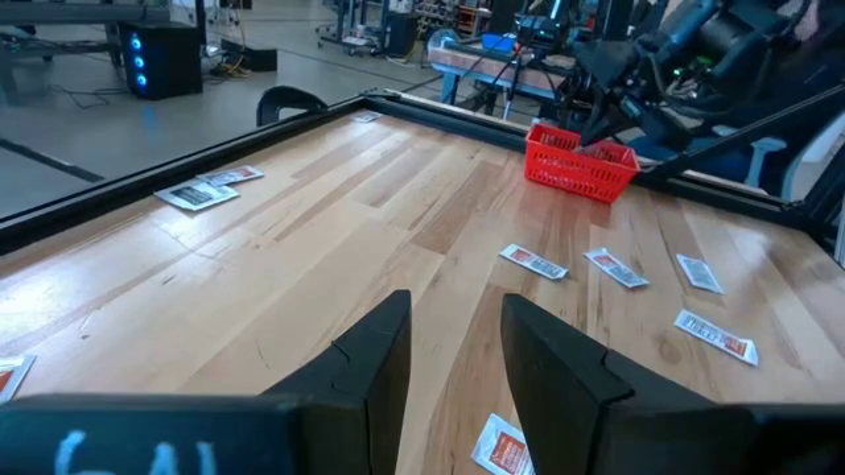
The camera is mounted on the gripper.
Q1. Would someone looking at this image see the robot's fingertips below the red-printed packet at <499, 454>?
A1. No.

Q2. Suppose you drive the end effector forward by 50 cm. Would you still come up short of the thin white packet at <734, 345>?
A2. No.

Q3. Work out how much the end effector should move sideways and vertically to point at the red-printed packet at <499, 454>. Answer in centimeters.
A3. 3.1 cm right and 13.8 cm down.

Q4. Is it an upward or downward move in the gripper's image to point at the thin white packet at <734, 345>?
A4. Down.

